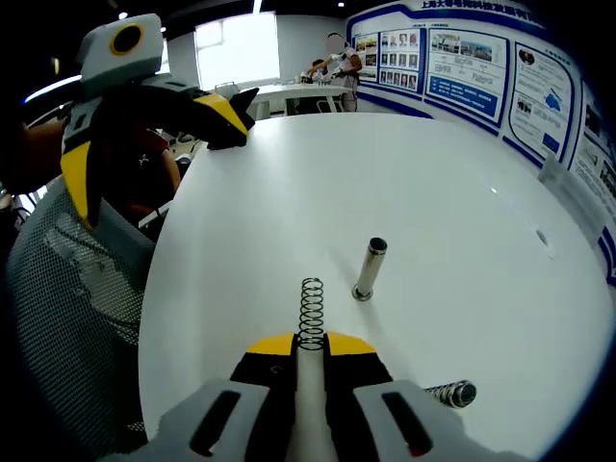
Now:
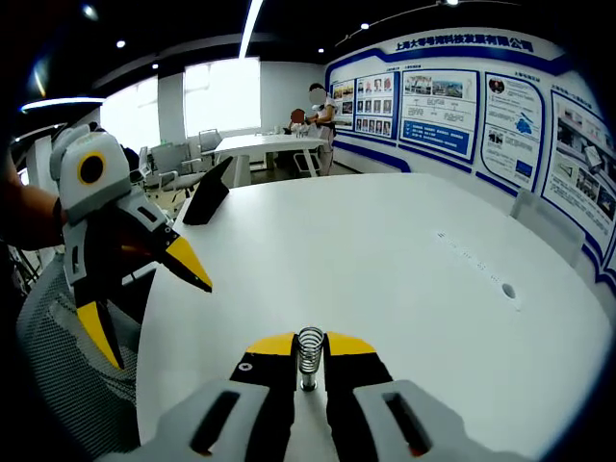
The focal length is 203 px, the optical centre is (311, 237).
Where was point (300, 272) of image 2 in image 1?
[339, 184]
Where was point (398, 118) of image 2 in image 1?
[425, 74]
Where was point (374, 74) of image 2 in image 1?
[399, 29]
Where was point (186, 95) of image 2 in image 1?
[199, 52]
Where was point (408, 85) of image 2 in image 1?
[435, 42]
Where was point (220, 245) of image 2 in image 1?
[248, 164]
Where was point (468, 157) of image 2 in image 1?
[495, 120]
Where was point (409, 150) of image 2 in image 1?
[435, 106]
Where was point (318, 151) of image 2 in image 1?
[341, 99]
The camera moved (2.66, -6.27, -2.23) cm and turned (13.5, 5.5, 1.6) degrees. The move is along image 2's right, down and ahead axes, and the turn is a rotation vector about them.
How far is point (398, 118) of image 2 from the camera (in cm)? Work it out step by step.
Same point in image 1: (425, 74)
Lens distortion: too large to triangulate
Estimated depth ~ 229.9 cm
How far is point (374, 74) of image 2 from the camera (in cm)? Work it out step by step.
Same point in image 1: (399, 29)
Lens distortion: too large to triangulate
Estimated depth ~ 233.9 cm
